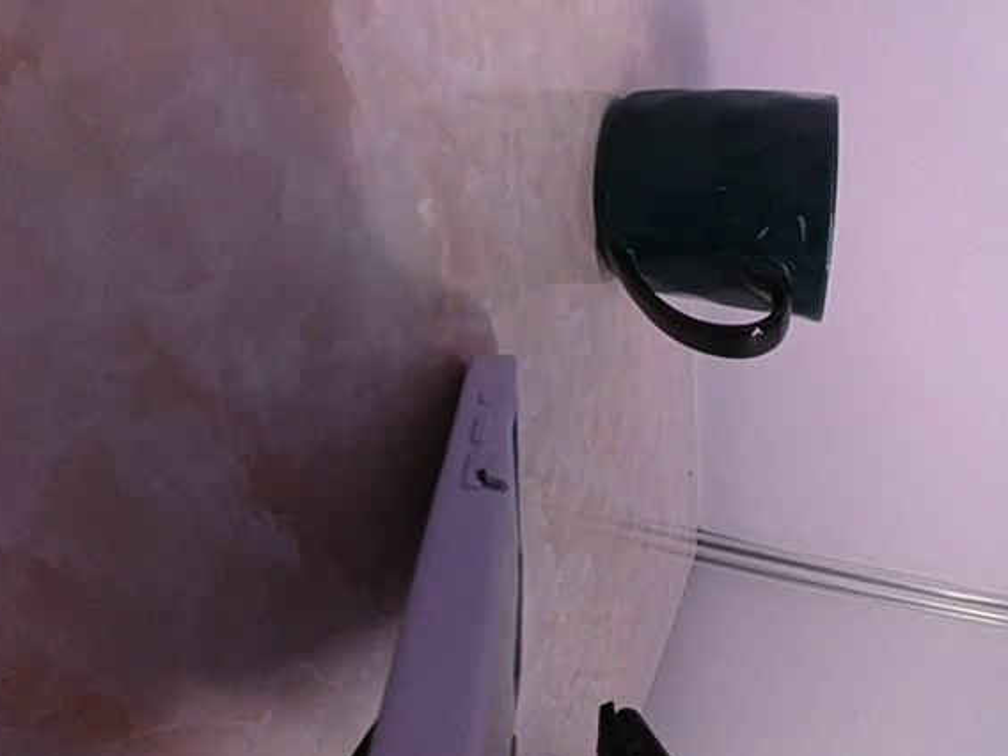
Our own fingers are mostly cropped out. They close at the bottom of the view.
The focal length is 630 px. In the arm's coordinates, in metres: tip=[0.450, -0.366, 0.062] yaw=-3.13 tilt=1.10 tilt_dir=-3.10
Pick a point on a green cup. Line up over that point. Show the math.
Green cup: at (714, 181)
Where the gripper would land: (282, 641)
Gap right in the picture ≈ 0.159 m
Gap up in the picture ≈ 0.079 m
Picture right, in the arm's axes = (cos(yaw), sin(yaw)) = (cos(-3.13), sin(-3.13)) = (-1.000, -0.012)
Picture up, in the arm's axes = (-sin(yaw), cos(yaw)) = (0.012, -1.000)
Move = gap right × picture right + gap up × picture up = 0.159 × (-1.000, -0.012) + 0.079 × (0.012, -1.000) = (-0.158, -0.081) m
Target = tip + move = (0.450, -0.366) + (-0.158, -0.081) = (0.292, -0.447) m
Distance to move = √((-0.158)² + (-0.081)²) = 0.178 m
Lined up before moving (within 0.02 m)? 0.178 ≥ 0.02, so no
